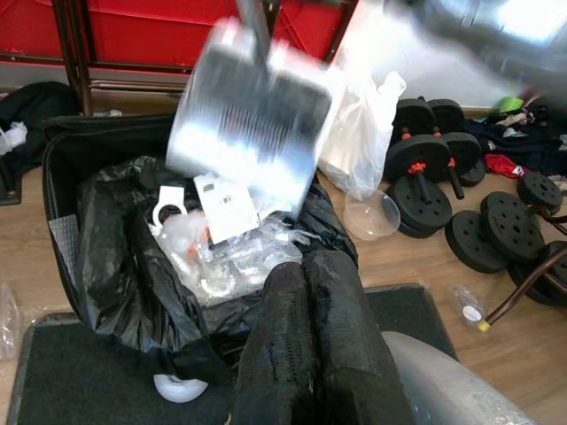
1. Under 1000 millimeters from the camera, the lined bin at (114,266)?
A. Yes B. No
A
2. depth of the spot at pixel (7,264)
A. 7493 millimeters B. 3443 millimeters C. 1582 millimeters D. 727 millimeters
D
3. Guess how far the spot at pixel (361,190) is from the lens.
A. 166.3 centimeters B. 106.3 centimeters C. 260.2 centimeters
B
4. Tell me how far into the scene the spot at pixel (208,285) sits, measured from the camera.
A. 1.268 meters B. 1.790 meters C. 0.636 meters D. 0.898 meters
C
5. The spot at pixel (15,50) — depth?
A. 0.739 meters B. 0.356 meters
A
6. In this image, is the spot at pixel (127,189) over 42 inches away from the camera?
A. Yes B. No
B
